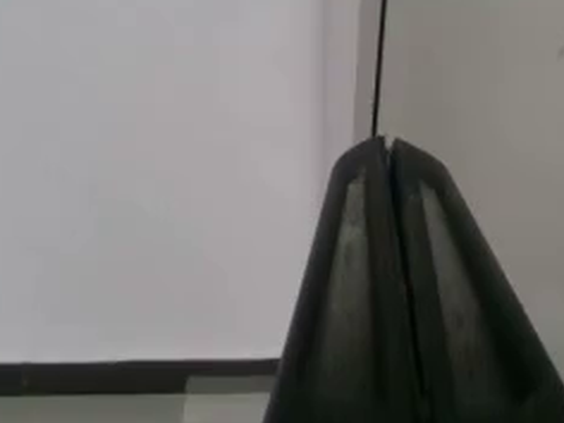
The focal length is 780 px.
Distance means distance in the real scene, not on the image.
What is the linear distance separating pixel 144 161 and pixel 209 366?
35.2 centimetres

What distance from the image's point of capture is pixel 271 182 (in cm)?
80.5

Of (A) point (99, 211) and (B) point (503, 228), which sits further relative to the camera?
(A) point (99, 211)

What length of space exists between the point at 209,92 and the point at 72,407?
0.534 meters

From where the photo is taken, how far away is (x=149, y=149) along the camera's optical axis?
2.543 ft

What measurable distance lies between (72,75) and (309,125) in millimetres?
221

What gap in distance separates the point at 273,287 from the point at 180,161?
217 millimetres

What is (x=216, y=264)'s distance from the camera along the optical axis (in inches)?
35.14

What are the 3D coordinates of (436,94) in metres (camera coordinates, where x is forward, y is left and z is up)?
(0.370, -0.073, 0.056)

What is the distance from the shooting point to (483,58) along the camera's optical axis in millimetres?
356

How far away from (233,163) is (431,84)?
0.437m

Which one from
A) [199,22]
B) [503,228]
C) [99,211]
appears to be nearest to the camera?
[503,228]

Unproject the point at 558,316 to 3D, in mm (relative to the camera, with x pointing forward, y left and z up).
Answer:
(504, -180, -69)

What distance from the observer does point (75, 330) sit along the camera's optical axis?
97.6cm

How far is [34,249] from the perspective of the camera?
875 millimetres

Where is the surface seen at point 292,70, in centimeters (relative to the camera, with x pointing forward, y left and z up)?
(70.8, -1.0, 12.8)

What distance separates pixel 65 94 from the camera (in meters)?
0.730

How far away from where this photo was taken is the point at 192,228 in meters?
0.851

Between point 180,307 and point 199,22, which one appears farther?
point 180,307

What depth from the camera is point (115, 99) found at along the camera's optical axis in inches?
28.88

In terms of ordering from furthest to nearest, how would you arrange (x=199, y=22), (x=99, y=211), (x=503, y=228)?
(x=99, y=211) → (x=199, y=22) → (x=503, y=228)

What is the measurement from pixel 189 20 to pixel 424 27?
369 mm
